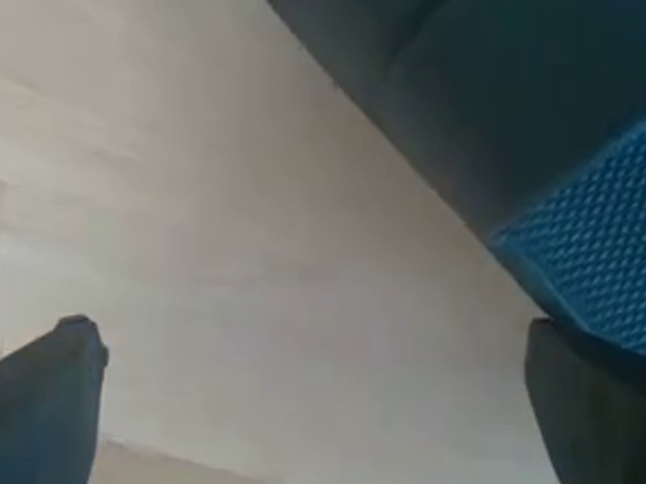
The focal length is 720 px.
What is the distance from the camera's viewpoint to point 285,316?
15.1cm

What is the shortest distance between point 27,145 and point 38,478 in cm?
9.1

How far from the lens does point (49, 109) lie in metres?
0.144

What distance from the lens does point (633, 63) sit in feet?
0.281

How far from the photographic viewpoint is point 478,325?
150 mm

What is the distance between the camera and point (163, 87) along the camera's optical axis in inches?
5.60

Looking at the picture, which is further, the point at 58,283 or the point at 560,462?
the point at 58,283

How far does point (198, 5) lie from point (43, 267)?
0.064 m

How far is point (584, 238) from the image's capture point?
0.122 meters

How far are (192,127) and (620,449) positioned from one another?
3.77 inches

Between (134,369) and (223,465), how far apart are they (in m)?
0.029

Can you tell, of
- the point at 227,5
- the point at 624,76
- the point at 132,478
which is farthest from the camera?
the point at 132,478

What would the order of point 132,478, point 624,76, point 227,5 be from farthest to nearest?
point 132,478 > point 227,5 > point 624,76

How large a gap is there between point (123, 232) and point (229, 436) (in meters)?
0.050

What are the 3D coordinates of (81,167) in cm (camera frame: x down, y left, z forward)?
(-1.6, 5.1, 14.7)

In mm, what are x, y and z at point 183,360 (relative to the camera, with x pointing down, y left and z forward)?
(26, 30, 155)

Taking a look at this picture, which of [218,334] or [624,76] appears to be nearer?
[624,76]

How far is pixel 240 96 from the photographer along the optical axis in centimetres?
14.2

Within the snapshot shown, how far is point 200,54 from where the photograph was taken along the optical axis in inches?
5.53

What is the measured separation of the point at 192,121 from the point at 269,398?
0.061 m

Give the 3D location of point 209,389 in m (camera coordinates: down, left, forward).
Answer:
(0.032, 0.025, 0.156)

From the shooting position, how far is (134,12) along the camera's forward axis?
13.9 cm

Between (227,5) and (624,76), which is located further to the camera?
(227,5)
